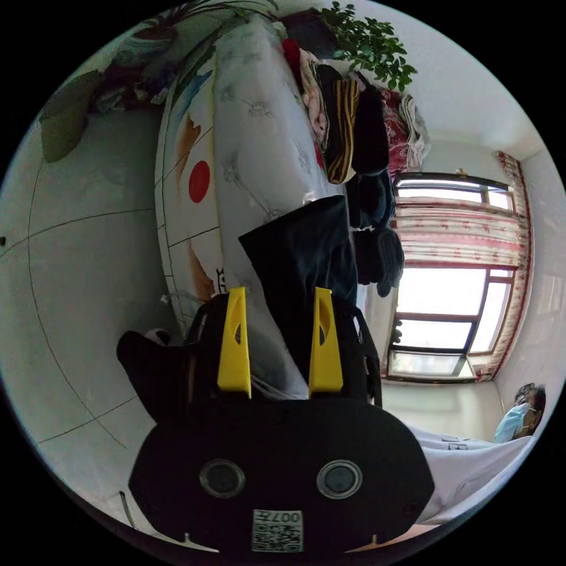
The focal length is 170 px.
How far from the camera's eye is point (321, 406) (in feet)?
0.160

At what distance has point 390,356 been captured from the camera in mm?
2447

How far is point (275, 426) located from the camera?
43 mm

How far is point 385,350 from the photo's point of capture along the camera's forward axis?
2493mm

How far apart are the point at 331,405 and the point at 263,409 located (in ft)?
0.078

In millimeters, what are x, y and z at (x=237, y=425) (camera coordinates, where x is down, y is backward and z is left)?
(46, -42, 16)

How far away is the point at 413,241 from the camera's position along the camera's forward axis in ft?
6.020

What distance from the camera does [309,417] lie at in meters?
0.045

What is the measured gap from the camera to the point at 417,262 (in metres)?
1.887

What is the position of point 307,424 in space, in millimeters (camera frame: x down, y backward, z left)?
(45, -43, -7)

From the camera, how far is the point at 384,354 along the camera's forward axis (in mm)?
2525

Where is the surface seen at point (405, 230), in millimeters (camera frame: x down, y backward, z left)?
(-783, -1841, -1651)

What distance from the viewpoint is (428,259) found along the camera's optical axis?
5.844 ft
